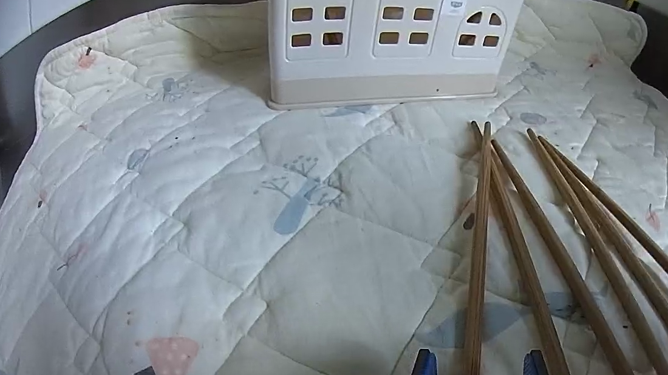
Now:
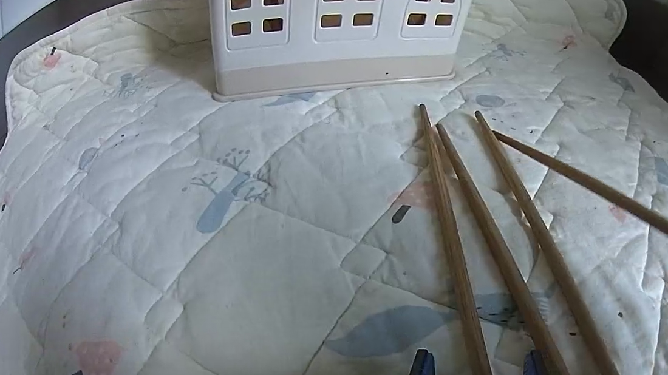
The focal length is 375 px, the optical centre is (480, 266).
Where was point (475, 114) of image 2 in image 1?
[527, 132]
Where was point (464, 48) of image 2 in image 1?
[504, 67]
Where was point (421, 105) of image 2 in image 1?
[472, 122]
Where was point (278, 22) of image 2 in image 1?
[338, 36]
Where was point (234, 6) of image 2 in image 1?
[295, 18]
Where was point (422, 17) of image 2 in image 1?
[472, 38]
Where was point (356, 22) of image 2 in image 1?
[412, 40]
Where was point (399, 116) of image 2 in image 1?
[454, 131]
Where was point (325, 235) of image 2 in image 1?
[404, 239]
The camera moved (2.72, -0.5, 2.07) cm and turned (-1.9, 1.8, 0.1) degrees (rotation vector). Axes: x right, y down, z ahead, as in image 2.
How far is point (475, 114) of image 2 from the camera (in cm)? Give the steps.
Same point in image 1: (527, 132)
Lens distortion: too large to triangulate
Estimated depth ≈ 24.7 cm
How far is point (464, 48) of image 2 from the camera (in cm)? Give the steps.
Same point in image 1: (504, 67)
Lens distortion: too large to triangulate
Estimated depth ≈ 32.6 cm
